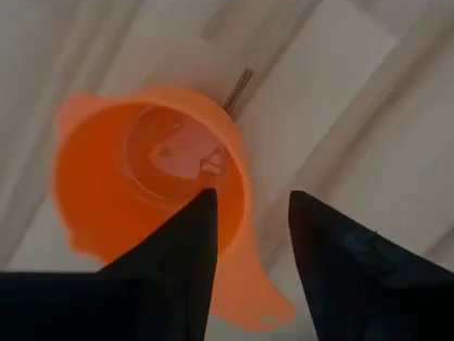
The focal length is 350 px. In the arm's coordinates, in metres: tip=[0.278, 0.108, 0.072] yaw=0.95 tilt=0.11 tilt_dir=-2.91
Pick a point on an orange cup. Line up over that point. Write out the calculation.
Orange cup: pixel (150, 149)
Where the gripper would land: (260, 142)
Error right in the picture ≈ -0.058 m
Error up in the picture ≈ -0.003 m
Picture right, in the arm's axes = (cos(yaw), sin(yaw)) = (cos(0.95), sin(0.95)) = (0.582, 0.813)
Picture up, in the arm's axes = (-sin(yaw), cos(yaw)) = (-0.813, 0.582)
Move = error right × picture right + error up × picture up = -0.058 × (0.582, 0.813) + (-0.003) × (-0.813, 0.582) = (-0.031, -0.049) m
New position = tip + move = (0.278, 0.108) + (-0.031, -0.049) = (0.247, 0.059) m
Distance to move = √((-0.031)² + (-0.049)²) = 0.058 m
Lined up to begin with (within 0.02 m)? 0.058 ≥ 0.02, so no
